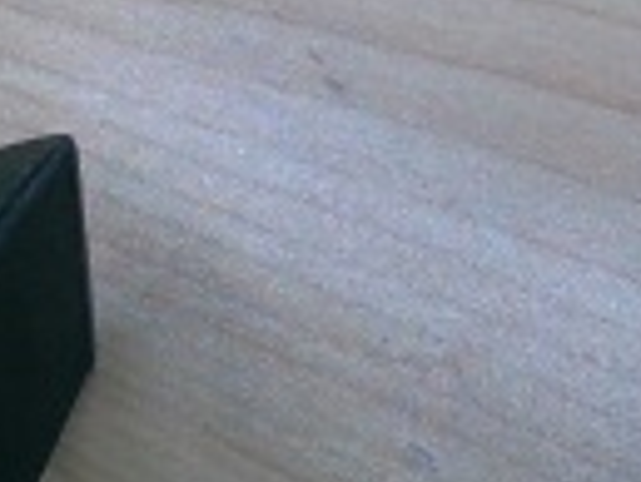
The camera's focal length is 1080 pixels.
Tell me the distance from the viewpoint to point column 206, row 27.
122mm

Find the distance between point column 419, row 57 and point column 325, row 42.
11mm

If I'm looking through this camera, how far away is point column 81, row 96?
118mm

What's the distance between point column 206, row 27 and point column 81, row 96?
16mm

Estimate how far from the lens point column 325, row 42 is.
120mm

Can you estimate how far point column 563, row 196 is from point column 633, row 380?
20mm

